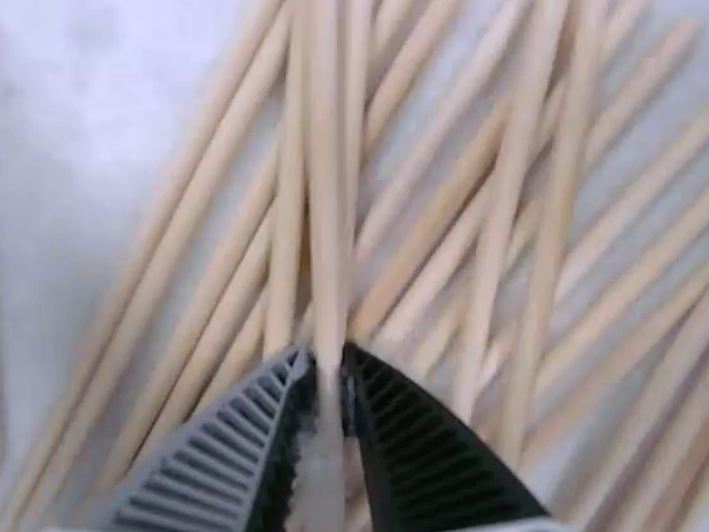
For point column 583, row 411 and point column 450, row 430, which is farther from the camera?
point column 583, row 411
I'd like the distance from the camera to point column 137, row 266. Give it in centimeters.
12.8 cm
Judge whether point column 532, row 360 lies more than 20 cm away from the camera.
no
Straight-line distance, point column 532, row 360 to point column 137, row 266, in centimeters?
8.9 cm
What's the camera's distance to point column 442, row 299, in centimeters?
12.8 cm
